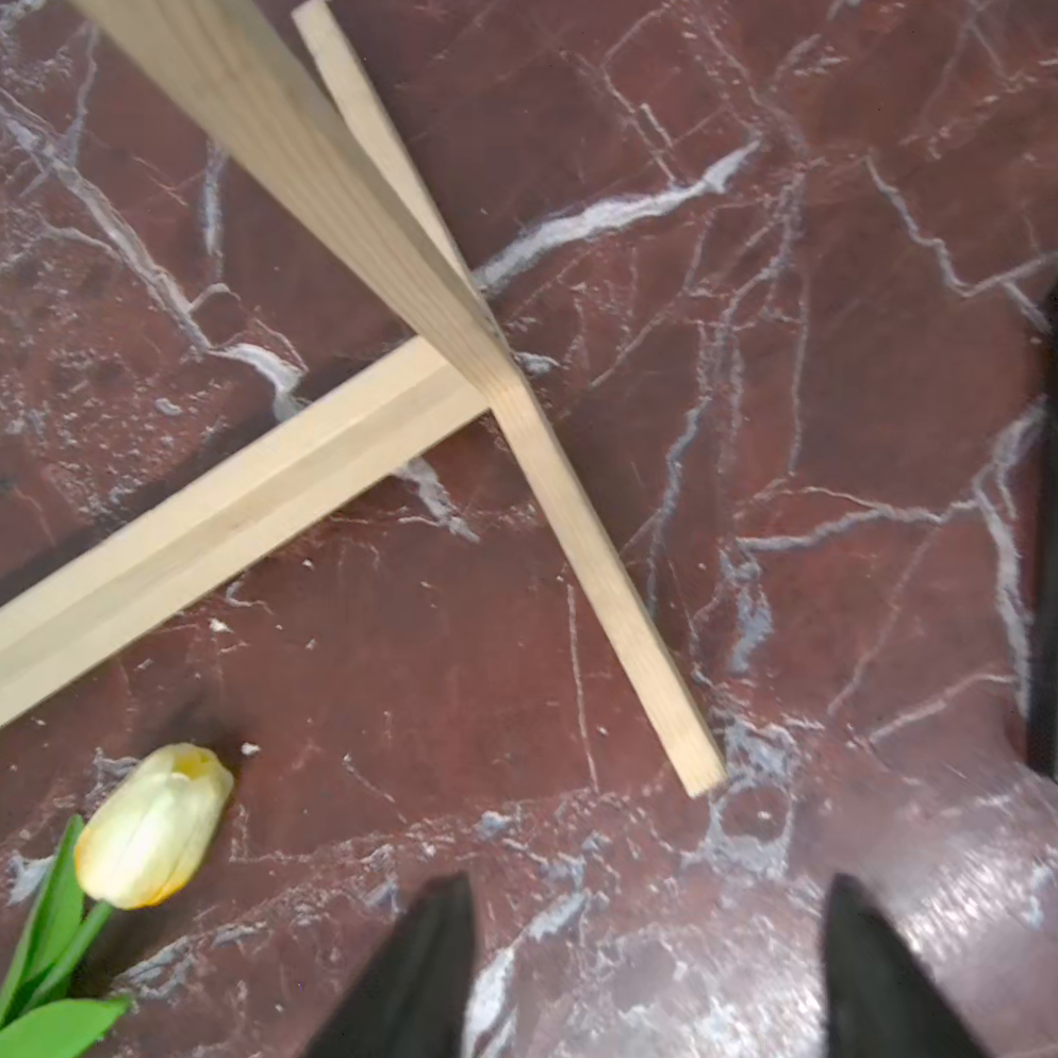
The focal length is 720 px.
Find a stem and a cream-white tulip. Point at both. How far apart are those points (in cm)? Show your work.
Stem: pixel (54, 981), depth ≈ 22.5 cm
Cream-white tulip: pixel (147, 836), depth ≈ 20.8 cm
Gap across the image ≈ 6.4 cm
Depth gap = 22.5 - 20.8 = 1.7 cm
Distance = √(gap across the image² + depth gap²) = √(6.4² + 1.7²) = 6.6 cm
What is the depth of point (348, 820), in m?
0.233
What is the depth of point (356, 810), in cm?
23.3
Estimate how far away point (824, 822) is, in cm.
21.7
